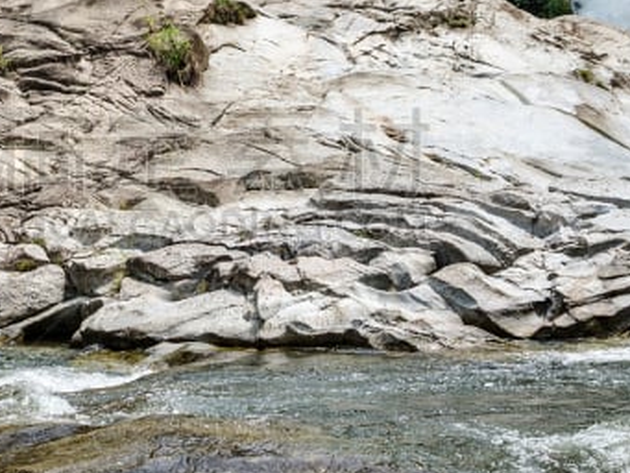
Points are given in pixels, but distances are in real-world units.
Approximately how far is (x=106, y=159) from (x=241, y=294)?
12.9 ft

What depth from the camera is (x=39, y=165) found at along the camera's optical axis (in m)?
12.0

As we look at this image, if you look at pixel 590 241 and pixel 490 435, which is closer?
pixel 490 435

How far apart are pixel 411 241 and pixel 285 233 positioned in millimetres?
1337

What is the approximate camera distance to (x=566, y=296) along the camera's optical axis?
914cm

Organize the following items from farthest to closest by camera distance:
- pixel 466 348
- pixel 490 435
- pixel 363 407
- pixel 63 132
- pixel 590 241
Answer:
pixel 63 132, pixel 590 241, pixel 466 348, pixel 363 407, pixel 490 435

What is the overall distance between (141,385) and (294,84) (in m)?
8.46

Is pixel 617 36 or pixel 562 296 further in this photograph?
pixel 617 36

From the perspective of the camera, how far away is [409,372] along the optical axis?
24.1 ft

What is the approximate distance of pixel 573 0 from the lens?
23744mm

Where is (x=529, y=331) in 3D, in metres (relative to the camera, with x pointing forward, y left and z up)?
(8.83, -1.93, -0.86)

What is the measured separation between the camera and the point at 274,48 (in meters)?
15.9

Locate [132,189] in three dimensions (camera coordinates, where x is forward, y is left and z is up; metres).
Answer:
(11.74, 2.36, 0.61)

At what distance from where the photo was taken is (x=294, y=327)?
8572 mm

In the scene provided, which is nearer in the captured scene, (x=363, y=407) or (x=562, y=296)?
(x=363, y=407)

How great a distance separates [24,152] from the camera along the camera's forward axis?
12.2 metres

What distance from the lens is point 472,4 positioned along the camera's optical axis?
57.7 feet

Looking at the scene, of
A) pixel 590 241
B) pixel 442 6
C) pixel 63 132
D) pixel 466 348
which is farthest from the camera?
pixel 442 6

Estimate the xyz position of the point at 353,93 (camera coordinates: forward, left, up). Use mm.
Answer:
(14199, -574, 2196)

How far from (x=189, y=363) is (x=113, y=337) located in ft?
3.72

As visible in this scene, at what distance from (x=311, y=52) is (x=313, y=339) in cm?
838

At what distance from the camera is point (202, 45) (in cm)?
1491

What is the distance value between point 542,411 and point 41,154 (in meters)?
8.52
